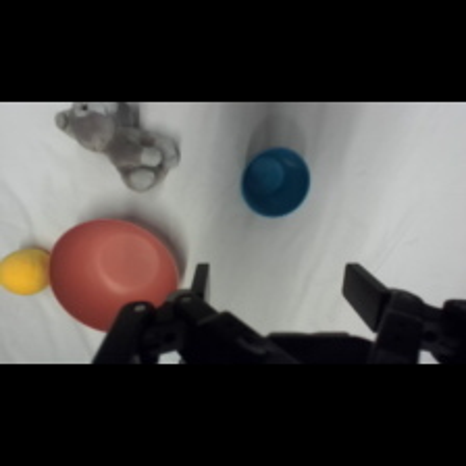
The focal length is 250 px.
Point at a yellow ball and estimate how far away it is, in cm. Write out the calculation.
Location: (26, 273)
Endpoints: (24, 250), (24, 294)
Apparent size = 294 - 250 = 44 px
Physical size: about 6.2 cm
Distance from the camera = focal length * physical size / apparent size = 250 * 6.2 / 44 = 35.2 cm
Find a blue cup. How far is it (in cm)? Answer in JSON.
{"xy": [275, 182], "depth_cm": 36.2}
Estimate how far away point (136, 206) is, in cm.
37.2
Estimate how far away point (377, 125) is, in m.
0.345
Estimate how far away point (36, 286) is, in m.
0.359
